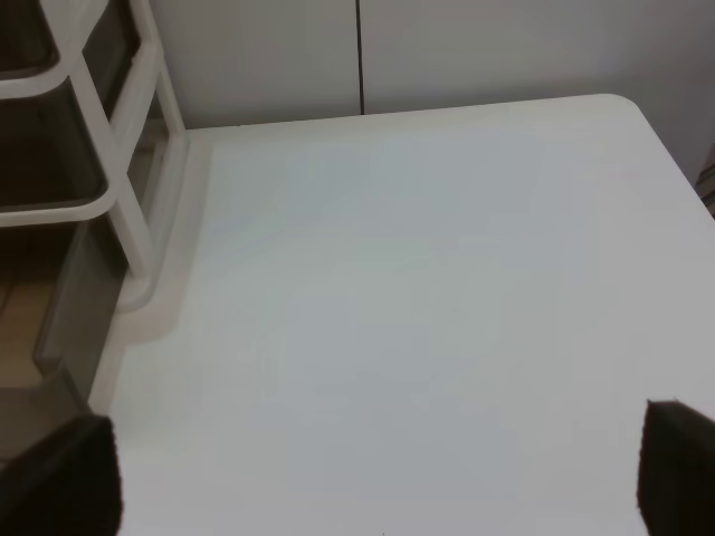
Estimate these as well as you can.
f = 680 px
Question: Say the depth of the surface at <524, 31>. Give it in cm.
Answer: 63.1 centimeters

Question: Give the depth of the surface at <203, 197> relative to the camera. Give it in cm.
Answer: 56.4 centimeters

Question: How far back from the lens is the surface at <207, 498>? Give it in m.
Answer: 0.386 meters

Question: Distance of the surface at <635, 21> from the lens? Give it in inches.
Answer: 24.9 inches

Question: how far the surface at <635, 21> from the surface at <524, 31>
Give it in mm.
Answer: 103 millimeters

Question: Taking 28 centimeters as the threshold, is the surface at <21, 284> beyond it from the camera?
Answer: yes

